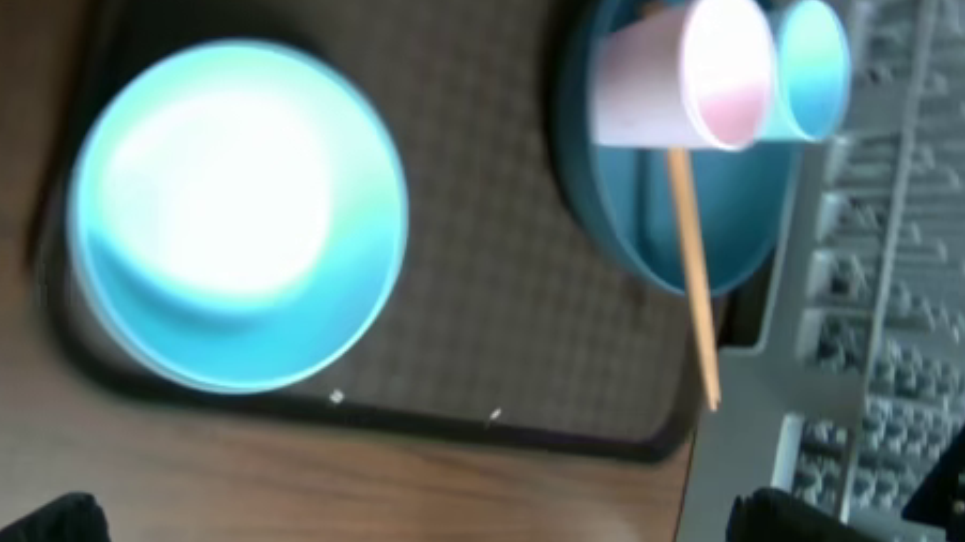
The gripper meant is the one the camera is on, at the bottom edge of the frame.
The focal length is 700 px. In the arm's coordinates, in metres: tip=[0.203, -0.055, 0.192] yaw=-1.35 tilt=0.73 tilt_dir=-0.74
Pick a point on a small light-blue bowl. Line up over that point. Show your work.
Small light-blue bowl: pixel (274, 153)
Spot straight below the gripper: (94, 340)
Offset right in the picture ≈ 0.067 m
Offset up in the picture ≈ 0.072 m
Picture right, in the arm's axes = (cos(yaw), sin(yaw)) = (cos(-1.35), sin(-1.35)) = (0.219, -0.976)
Picture up, in the arm's axes = (-sin(yaw), cos(yaw)) = (0.976, 0.219)
Move = offset right · picture right + offset up · picture up = 0.067 · (0.219, -0.976) + 0.072 · (0.976, 0.219) = (0.085, -0.050) m
New position = tip + move = (0.203, -0.055) + (0.085, -0.050) = (0.288, -0.105) m
Length of the move = √(0.085² + (-0.050)²) = 0.099 m
Lined up before the move (within 0.02 m)? 0.099 ≥ 0.02, so no
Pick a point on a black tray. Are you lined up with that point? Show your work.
Black tray: pixel (523, 348)
Spot straight below the gripper: (94, 340)
Offset right in the picture ≈ 0.219 m
Offset up in the picture ≈ -0.021 m
Picture right, in the arm's axes = (cos(yaw), sin(yaw)) = (cos(-1.35), sin(-1.35)) = (0.219, -0.976)
Picture up, in the arm's axes = (-sin(yaw), cos(yaw)) = (0.976, 0.219)
Move = offset right · picture right + offset up · picture up = 0.219 · (0.219, -0.976) + (-0.021) · (0.976, 0.219) = (0.027, -0.218) m
New position = tip + move = (0.203, -0.055) + (0.027, -0.218) = (0.230, -0.273) m
Length of the move = √(0.027² + (-0.218)²) = 0.220 m
Lined up (within 0.02 m)? 0.220 ≥ 0.02, so no
